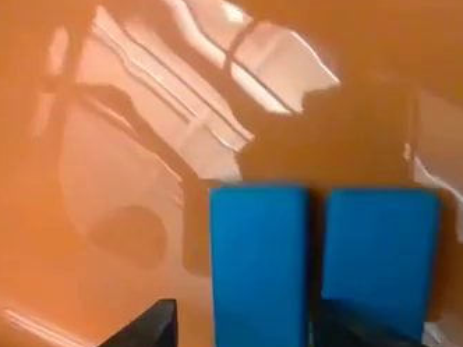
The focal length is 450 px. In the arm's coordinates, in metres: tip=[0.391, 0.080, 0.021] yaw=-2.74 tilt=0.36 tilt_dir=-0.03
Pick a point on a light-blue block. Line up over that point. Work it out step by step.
Light-blue block: pixel (258, 215)
Where the gripper would land: (254, 308)
Offset right in the picture: about 0.000 m
Offset up in the picture: about 0.024 m
Picture right, in the arm's axes = (cos(yaw), sin(yaw)) = (cos(-2.74), sin(-2.74)) = (-0.920, -0.391)
Picture up, in the arm's axes = (-sin(yaw), cos(yaw)) = (0.391, -0.920)
Move = offset right * picture right + offset up * picture up = 0.000 * (-0.920, -0.391) + 0.024 * (0.391, -0.920) = (0.009, -0.022) m
Goal = tip + move = (0.391, 0.080) + (0.009, -0.022) = (0.400, 0.058) m
Length of the move = sqrt(0.009^2 + (-0.022)^2) = 0.024 m
Lined up before moving (within 0.02 m)? 0.024 >= 0.02, so no
